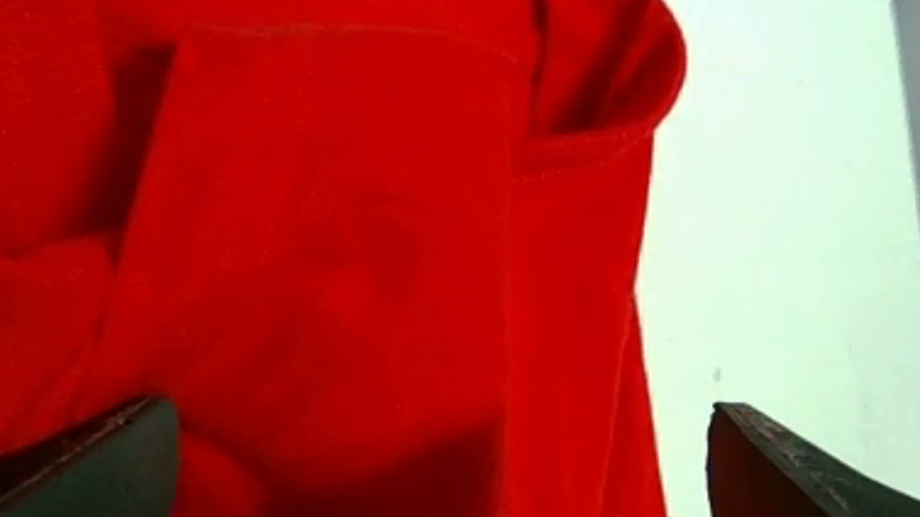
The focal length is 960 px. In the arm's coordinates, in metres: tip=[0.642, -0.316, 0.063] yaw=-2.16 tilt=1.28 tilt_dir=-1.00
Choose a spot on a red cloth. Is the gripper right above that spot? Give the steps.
Red cloth: pixel (367, 281)
Where the gripper would land: (366, 425)
Offset right in the picture ≈ -0.002 m
Offset up in the picture ≈ 0.023 m
Picture right, in the arm's axes = (cos(yaw), sin(yaw)) = (cos(-2.16), sin(-2.16)) = (-0.556, -0.831)
Picture up, in the arm's axes = (-sin(yaw), cos(yaw)) = (0.831, -0.556)
Move = offset right * picture right + offset up * picture up = -0.002 * (-0.556, -0.831) + 0.023 * (0.831, -0.556) = (0.020, -0.011) m
New position = tip + move = (0.642, -0.316) + (0.020, -0.011) = (0.662, -0.327) m
Length of the move = sqrt(0.020^2 + (-0.011)^2) = 0.023 m
Lined up (within 0.02 m)? 0.023 >= 0.02, so no
